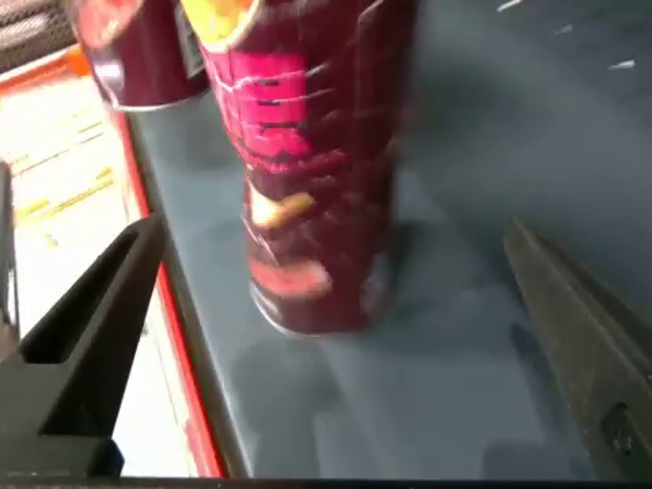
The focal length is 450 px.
### Point (364, 363) or point (136, 287), farther from camera? Answer in a sentence.
Point (364, 363) is the farther one.

### How far from the camera would you say point (463, 423) is (millimeters)? Roughly is fine. Answer in a sentence.
I'd estimate 185 mm.

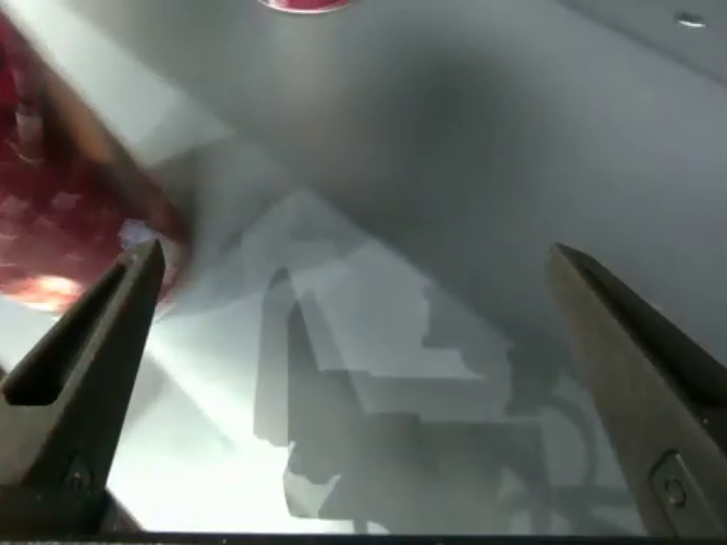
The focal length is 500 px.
### Point (259, 358) or point (229, 137), farther from camera? Answer in a sentence.
Point (229, 137) is the farther one.

### How far from the camera would you say point (476, 482) is (millimeters)? Roughly is fine. Answer in a sentence.
I'd estimate 185 mm.

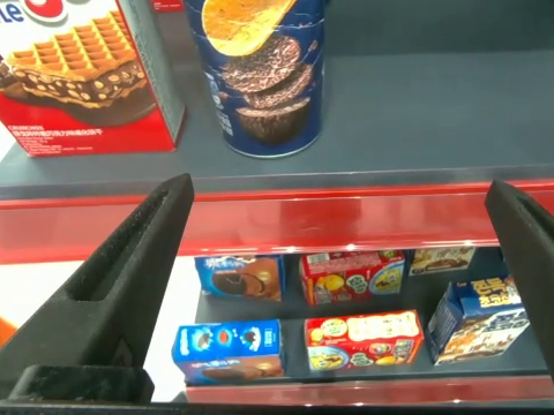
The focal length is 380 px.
### Point (229, 280) or point (472, 104), farther from camera? Answer in a sentence.
Point (229, 280) is the farther one.

### How far from the camera would you say point (217, 103) is (millimeters)? Roughly is fine. Answer in a sentence.
I'd estimate 224 mm.

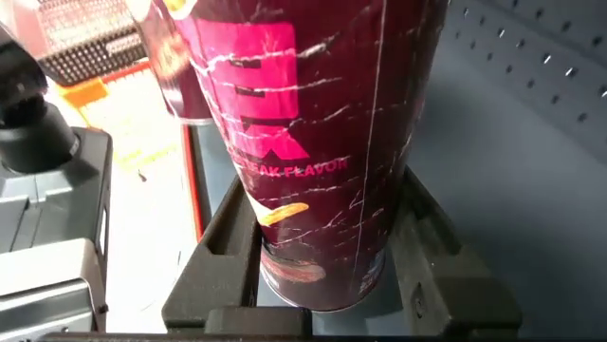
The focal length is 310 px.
### Point (536, 73) or point (199, 218), farther from camera? Answer in a sentence.
Point (536, 73) is the farther one.

### How far from the camera would you say point (458, 153) is (millimeters)? Roughly is fine. Answer in a sentence.
I'd estimate 249 mm.

